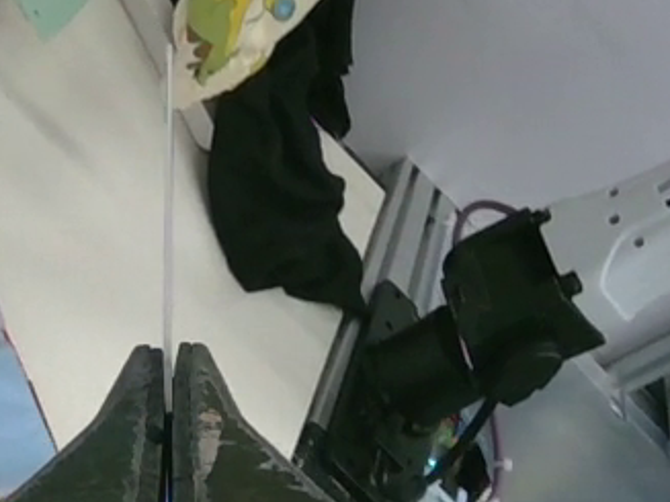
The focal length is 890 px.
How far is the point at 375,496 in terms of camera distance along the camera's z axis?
522 mm

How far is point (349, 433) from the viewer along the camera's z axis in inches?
21.12

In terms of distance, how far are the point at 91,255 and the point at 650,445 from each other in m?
0.612

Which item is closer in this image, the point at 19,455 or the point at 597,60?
the point at 19,455

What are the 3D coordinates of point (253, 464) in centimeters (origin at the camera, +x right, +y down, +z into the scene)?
(-0.9, 2.2, 9.1)

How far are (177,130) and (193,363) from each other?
0.484m

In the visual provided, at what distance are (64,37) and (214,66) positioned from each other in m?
0.197

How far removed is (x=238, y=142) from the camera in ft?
1.922

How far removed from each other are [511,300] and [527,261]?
24mm

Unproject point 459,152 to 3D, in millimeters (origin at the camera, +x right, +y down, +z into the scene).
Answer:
(110, -90, 846)

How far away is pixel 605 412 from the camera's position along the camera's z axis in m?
0.844

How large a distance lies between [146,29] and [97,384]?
306mm

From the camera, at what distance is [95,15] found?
0.595 meters

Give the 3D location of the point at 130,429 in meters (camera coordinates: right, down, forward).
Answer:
(-0.024, 0.020, 0.099)

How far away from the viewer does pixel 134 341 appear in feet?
1.489

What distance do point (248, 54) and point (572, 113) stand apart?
45.4 cm

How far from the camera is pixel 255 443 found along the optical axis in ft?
0.319

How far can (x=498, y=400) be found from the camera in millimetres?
540

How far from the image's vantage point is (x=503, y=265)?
0.524 metres
